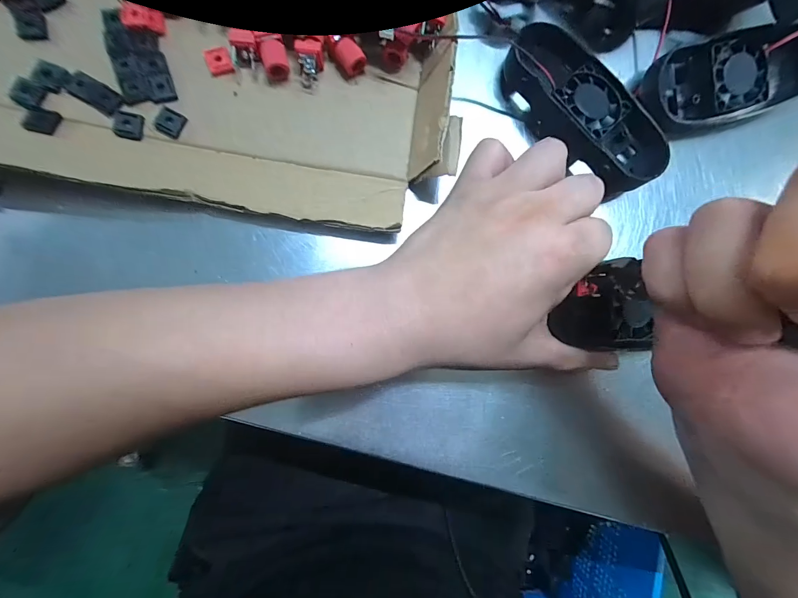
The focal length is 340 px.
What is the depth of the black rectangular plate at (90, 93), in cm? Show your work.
Edge pixels: (68, 78), (120, 108)
Real span ≈ 3.2 cm
Apparent span = √((120 − 68)² + (108 − 78)²) = 60 px
Distance = focal length × real span ÷ apparent span = 340 × 3.2 ÷ 60 = 18.1 cm
